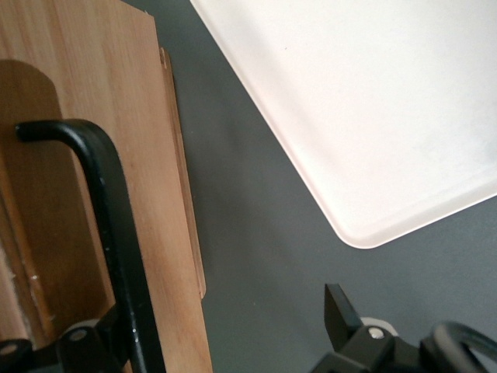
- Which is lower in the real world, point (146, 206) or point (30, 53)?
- Point (146, 206).
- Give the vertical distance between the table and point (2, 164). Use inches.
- 11.0 inches.
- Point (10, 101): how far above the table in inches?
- 10.6 inches.
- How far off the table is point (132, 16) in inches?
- 7.5 inches.
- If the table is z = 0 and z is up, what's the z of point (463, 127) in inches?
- 0.0 inches.
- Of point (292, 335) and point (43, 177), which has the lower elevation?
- Point (292, 335).
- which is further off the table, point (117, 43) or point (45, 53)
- Point (45, 53).
